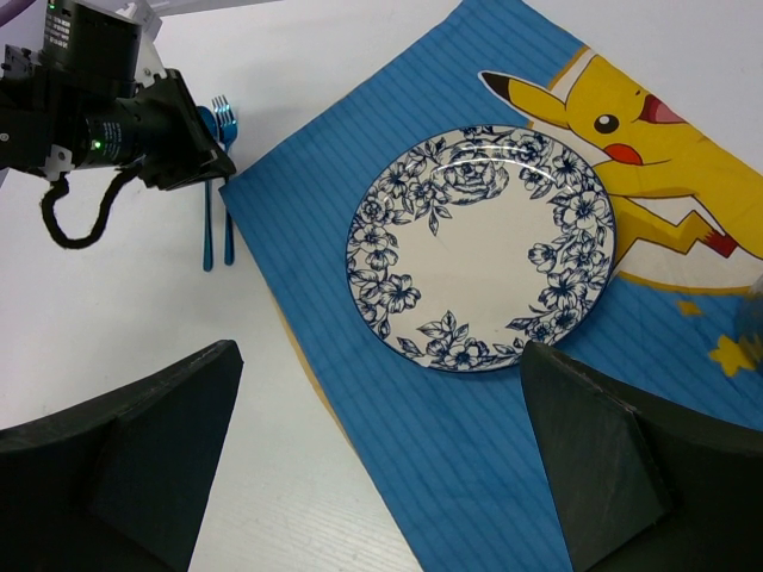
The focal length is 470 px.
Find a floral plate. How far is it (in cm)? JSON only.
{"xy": [481, 241], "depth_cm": 39.0}
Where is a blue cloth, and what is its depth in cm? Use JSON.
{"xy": [444, 441], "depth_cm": 35.0}
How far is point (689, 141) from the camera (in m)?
0.36
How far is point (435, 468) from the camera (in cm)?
34.5
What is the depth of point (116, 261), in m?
0.55
